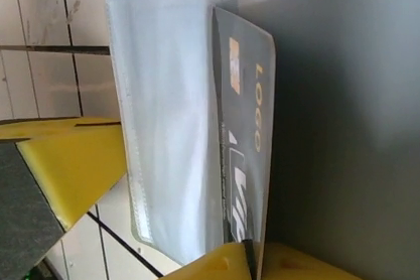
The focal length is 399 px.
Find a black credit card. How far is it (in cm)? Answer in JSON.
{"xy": [246, 136], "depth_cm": 9.0}
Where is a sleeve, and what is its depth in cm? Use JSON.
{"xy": [167, 126], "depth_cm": 13.0}
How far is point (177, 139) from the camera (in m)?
0.127
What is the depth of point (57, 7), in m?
0.215
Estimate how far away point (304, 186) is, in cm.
9.2
